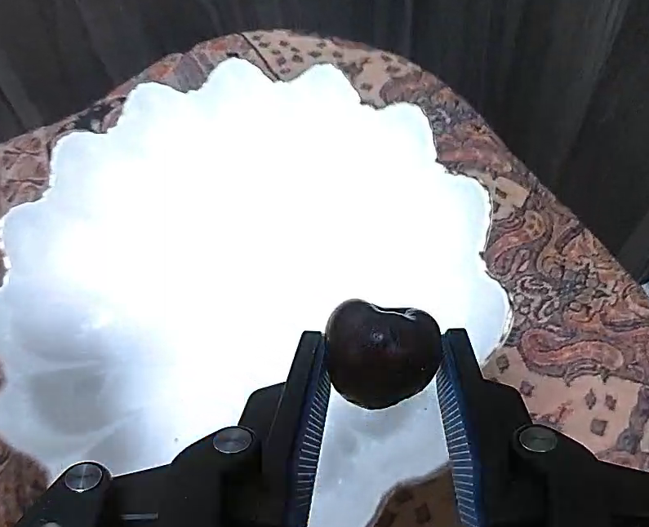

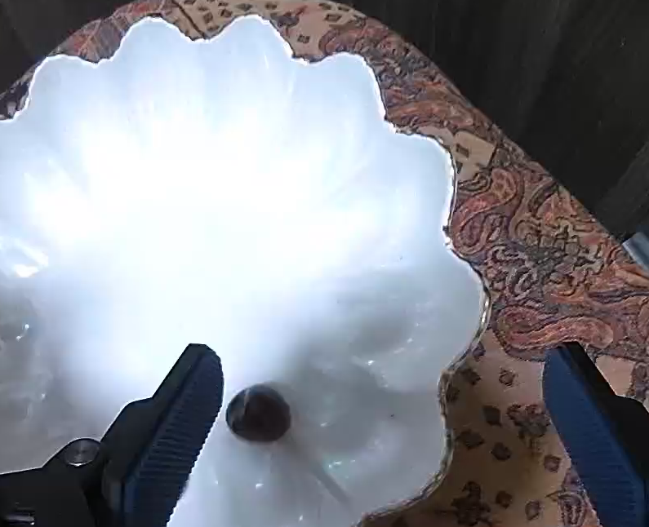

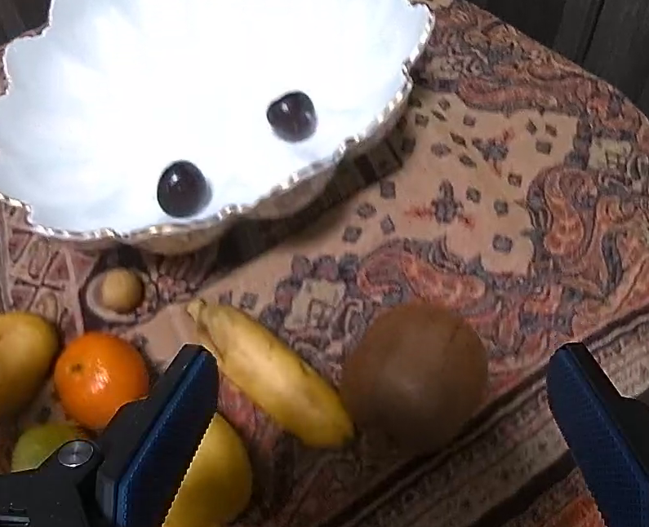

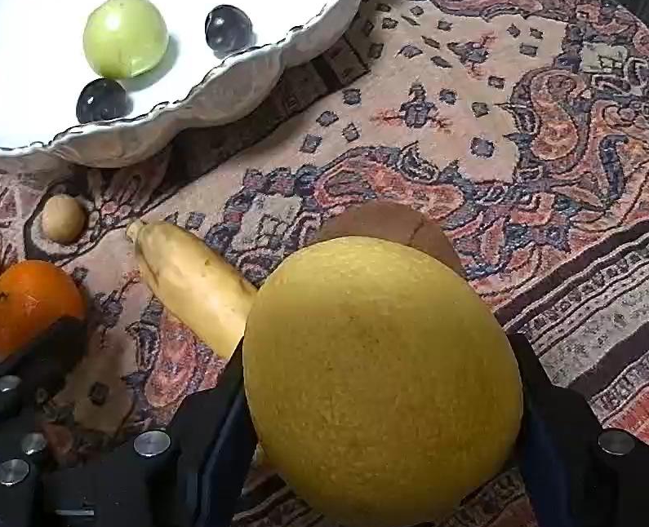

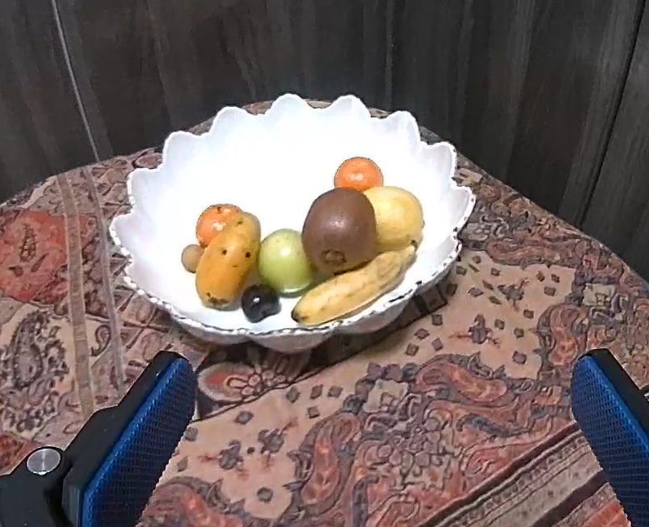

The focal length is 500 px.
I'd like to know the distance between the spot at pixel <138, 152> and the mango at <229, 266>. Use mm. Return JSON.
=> {"answer_mm": 293}
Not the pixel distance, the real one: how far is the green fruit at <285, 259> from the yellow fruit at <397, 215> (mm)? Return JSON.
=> {"answer_mm": 91}
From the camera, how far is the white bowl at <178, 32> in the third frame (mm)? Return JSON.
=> {"answer_mm": 346}
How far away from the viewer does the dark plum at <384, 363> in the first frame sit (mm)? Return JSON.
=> {"answer_mm": 111}
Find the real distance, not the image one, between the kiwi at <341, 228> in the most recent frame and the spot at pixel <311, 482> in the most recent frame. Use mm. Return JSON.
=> {"answer_mm": 168}
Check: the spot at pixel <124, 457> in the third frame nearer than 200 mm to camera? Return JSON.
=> {"answer": true}
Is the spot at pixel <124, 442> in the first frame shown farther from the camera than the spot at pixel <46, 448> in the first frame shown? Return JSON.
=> {"answer": true}
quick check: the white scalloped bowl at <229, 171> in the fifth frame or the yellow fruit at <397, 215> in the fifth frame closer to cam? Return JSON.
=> {"answer": "yellow fruit"}
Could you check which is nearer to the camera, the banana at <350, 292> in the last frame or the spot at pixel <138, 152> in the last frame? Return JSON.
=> {"answer": "banana at <350, 292> in the last frame"}
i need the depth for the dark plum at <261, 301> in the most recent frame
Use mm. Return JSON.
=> {"answer_mm": 366}
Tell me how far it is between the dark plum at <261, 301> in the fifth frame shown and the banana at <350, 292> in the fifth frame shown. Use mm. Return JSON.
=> {"answer_mm": 65}
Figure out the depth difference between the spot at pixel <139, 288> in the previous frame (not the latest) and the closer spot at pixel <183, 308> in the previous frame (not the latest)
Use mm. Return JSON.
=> {"answer_mm": 29}
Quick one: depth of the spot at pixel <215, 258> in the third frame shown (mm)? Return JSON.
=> {"answer_mm": 268}
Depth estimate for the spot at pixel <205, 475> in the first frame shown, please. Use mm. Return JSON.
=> {"answer_mm": 70}
